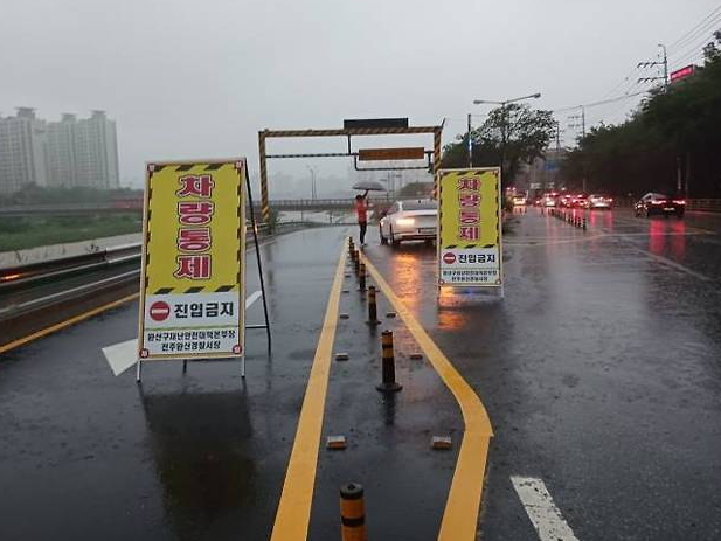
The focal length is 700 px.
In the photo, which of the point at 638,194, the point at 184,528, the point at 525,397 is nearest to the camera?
the point at 184,528

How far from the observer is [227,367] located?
694 cm

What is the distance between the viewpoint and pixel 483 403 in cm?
556

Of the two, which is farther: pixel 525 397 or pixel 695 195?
pixel 695 195

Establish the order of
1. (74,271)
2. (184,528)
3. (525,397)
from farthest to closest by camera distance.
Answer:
(74,271), (525,397), (184,528)

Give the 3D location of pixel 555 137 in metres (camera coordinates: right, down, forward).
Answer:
(18.10, -12.36, 65.10)

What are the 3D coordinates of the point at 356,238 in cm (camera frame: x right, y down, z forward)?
(-14, -128, 2842)

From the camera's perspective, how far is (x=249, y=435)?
5003 millimetres

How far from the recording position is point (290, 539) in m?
3.46

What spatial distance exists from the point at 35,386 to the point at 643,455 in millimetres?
5214

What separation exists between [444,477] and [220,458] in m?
1.48

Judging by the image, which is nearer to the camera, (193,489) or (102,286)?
(193,489)

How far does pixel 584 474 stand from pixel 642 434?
0.90 m

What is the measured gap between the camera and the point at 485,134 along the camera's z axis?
61.8 metres

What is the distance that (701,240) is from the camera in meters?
22.4

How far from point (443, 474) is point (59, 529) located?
7.06ft

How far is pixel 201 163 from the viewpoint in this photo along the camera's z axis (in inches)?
277

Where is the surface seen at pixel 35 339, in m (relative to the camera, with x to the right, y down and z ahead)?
(-4.04, 0.86, 8.63)

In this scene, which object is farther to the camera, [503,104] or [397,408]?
[503,104]

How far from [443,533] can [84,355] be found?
5.45 metres

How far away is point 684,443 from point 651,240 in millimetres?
19854

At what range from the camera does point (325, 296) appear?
1172cm

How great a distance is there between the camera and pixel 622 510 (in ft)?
12.2
